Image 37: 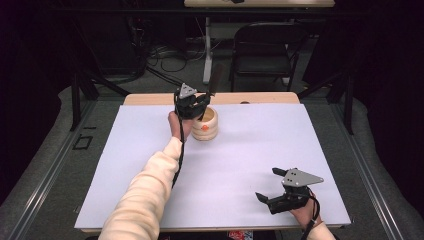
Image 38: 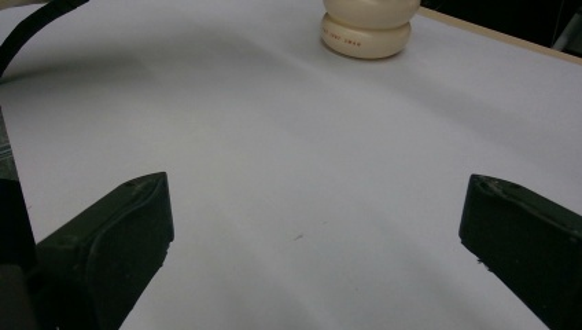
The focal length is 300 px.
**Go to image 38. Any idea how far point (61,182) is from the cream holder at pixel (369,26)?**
30.0 cm

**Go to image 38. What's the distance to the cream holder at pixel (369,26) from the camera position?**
30.4 cm

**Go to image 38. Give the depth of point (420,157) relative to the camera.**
22.4 cm

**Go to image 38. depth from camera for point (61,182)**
20.2 cm

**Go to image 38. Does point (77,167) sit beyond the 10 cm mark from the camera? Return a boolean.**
True

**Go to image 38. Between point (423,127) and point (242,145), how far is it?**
15.1 cm

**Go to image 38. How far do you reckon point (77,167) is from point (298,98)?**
18.4 cm

